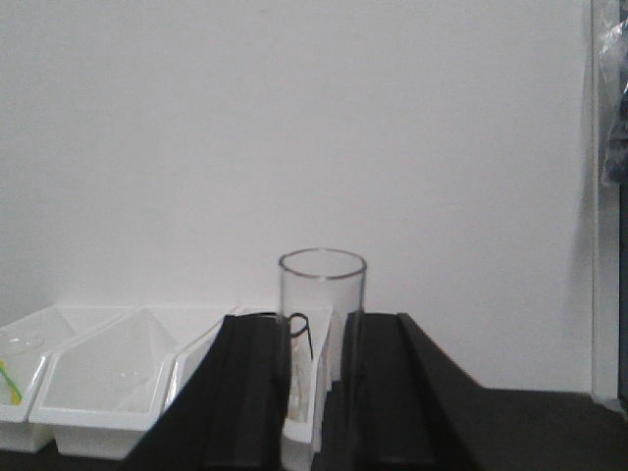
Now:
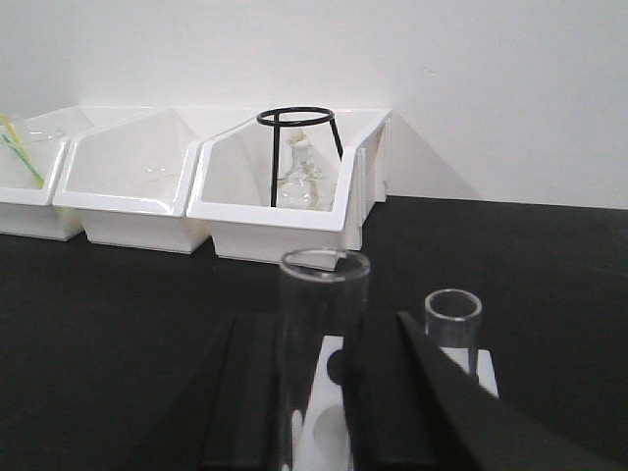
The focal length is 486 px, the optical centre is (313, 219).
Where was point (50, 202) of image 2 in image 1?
[26, 419]
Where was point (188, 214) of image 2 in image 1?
hidden
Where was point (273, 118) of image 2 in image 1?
hidden
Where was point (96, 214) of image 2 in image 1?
[70, 429]
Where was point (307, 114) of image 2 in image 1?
hidden
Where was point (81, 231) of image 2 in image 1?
[52, 441]
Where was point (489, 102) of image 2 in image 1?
[427, 300]
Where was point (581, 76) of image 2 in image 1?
[498, 279]
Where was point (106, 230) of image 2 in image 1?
[78, 443]
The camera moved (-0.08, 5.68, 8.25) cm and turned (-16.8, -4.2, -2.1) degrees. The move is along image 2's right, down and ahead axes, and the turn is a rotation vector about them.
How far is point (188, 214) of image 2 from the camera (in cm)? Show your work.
In image 1: hidden, so can't triangulate
Depth: about 45.6 cm
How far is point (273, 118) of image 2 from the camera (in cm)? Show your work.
In image 1: hidden, so can't triangulate
Depth: about 53.5 cm
